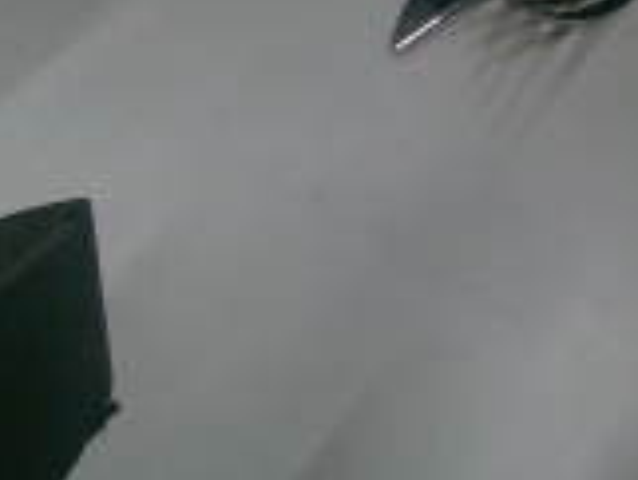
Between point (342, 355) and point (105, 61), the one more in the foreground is point (342, 355).
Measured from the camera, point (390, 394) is 0.14 m away.
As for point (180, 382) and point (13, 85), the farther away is point (13, 85).
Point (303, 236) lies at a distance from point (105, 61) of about 0.06 m.
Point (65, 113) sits 0.17 m from the camera.
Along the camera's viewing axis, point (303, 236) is 0.16 m out.
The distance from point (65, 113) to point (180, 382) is 0.06 m.
